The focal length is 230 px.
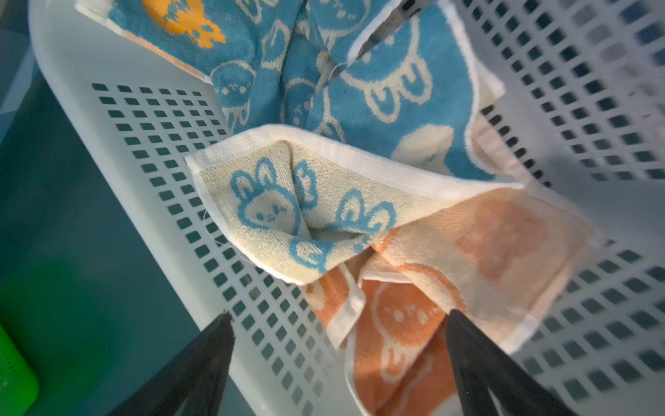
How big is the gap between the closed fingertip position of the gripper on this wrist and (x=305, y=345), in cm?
8.6

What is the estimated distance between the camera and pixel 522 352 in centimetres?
13.2

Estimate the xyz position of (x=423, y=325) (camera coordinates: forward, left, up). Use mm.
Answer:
(150, -58, -78)

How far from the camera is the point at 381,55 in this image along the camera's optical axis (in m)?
0.137

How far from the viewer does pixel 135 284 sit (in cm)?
30.0

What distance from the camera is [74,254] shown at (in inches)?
12.78

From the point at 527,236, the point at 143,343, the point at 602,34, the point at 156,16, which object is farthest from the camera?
the point at 143,343

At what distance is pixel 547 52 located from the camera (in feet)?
0.449

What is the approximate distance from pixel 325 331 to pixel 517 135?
194 mm

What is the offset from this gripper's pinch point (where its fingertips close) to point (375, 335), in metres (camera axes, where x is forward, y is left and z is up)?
(0.055, -0.028, -0.033)

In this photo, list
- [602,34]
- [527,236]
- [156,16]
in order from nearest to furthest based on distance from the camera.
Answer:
[602,34] → [527,236] → [156,16]

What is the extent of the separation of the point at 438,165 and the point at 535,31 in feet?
0.295

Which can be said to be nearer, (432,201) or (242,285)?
(432,201)

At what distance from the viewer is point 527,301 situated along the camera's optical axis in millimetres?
124

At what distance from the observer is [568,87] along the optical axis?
0.138 m

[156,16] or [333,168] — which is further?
[156,16]

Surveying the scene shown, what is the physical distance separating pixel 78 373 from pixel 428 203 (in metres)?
0.563

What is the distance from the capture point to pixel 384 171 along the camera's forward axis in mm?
135

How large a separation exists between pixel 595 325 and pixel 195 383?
0.611 feet

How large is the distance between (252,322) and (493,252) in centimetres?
15.8

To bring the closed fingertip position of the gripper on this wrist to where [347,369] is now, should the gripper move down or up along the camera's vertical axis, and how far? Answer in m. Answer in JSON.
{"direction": "down", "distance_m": 0.049}

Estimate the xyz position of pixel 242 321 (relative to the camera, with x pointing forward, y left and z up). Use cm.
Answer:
(14.5, 5.7, -7.3)

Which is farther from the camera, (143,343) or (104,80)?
(143,343)

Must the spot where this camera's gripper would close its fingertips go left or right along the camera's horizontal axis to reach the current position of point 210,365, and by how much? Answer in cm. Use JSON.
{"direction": "left", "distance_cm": 4.1}

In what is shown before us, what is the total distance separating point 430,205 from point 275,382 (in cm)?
13.7

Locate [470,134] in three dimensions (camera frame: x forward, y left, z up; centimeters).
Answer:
(14.2, -8.3, 3.5)

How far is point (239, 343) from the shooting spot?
13.9 centimetres
